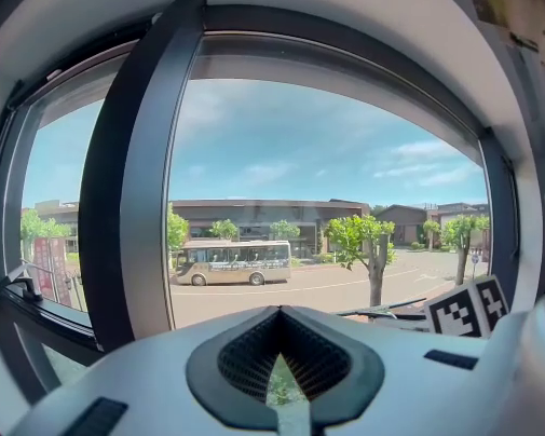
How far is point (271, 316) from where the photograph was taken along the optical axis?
8.8cm

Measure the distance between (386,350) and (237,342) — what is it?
0.07 metres

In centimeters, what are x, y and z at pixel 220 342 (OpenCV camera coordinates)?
(-2.3, 5.4, 5.8)

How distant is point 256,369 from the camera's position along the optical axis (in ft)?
0.24

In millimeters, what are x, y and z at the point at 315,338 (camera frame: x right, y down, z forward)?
(21, 59, 66)

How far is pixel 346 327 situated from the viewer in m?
0.07

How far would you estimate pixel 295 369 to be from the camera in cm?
7.8

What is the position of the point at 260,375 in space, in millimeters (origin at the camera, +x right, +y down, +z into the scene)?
(-8, 97, 75)

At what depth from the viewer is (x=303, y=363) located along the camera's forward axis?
0.07 metres

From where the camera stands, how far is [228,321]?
77 millimetres

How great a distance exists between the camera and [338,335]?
6.1 centimetres

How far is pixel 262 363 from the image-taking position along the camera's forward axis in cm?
7.8

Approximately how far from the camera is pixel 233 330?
0.224 ft
